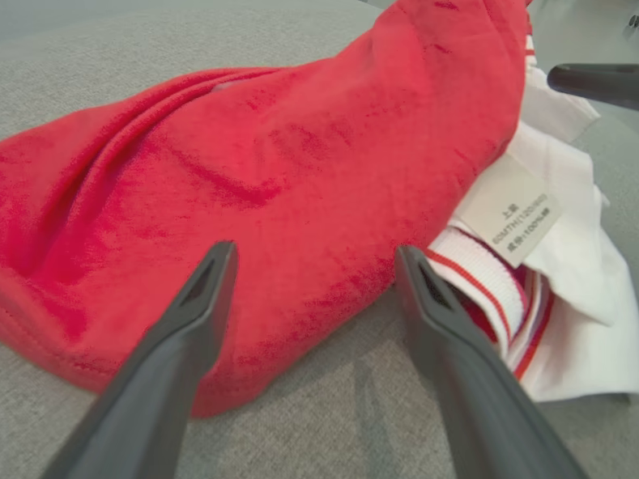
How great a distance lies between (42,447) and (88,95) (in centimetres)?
19.0

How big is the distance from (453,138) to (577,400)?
0.130m

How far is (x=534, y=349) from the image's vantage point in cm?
13.5

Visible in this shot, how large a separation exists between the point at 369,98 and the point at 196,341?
4.07 inches

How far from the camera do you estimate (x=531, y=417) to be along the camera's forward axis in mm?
63

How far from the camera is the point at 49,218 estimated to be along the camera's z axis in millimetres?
134

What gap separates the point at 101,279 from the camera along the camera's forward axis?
13.2cm

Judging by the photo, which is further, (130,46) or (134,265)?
(130,46)

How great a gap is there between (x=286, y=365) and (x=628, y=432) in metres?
0.160

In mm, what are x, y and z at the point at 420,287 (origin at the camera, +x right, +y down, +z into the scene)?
(22, 11, 89)

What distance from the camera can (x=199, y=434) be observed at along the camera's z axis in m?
0.117

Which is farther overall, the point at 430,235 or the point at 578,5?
the point at 578,5

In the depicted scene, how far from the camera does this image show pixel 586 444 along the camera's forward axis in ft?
0.527

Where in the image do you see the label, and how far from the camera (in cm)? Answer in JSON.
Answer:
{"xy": [510, 219], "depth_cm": 13.3}

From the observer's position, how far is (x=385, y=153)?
135mm

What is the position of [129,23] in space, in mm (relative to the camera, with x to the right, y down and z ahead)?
(-155, -177, 311)

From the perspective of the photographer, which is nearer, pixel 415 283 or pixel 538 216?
pixel 415 283

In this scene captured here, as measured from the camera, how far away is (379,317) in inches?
6.35
